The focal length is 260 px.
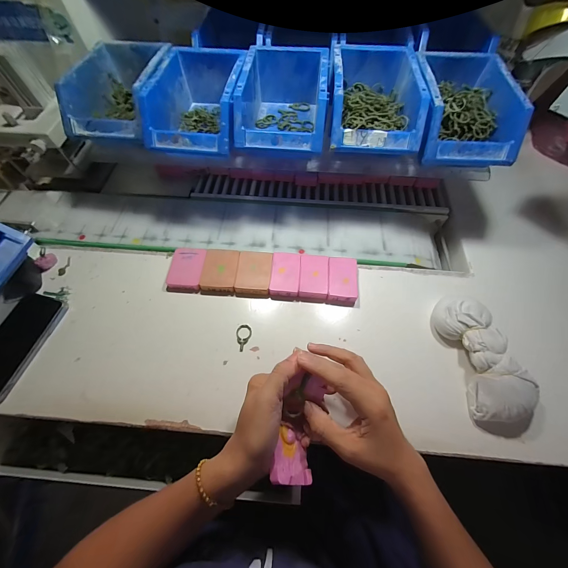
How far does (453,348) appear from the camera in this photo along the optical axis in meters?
0.37

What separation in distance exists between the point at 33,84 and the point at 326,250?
570 mm

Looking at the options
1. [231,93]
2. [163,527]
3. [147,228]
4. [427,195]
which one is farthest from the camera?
[427,195]

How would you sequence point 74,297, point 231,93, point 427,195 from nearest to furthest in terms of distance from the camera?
point 231,93 < point 74,297 < point 427,195

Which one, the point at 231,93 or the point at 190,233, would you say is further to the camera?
the point at 190,233

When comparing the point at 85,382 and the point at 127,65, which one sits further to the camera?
the point at 127,65

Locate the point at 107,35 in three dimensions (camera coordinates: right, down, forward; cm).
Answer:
(-30.8, -43.3, 45.2)

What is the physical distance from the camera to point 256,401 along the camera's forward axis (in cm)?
24.7

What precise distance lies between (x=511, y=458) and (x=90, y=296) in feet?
2.02

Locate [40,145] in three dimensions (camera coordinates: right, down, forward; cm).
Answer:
(-41.0, -23.4, 43.7)

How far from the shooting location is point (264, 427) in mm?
237

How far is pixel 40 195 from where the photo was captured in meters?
0.51

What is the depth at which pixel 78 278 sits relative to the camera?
0.42 meters

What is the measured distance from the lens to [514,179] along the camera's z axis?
548mm

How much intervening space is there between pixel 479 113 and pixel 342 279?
0.30 meters

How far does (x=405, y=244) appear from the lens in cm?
44.8

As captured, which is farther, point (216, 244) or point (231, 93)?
point (216, 244)

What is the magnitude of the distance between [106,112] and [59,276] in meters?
0.28

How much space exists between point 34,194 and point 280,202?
48.1 centimetres

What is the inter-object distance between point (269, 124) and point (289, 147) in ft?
0.35

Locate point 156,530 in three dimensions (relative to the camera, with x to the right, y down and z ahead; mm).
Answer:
(-112, 218, 229)

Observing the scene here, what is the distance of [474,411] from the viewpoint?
32.1 cm

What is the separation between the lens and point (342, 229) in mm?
458
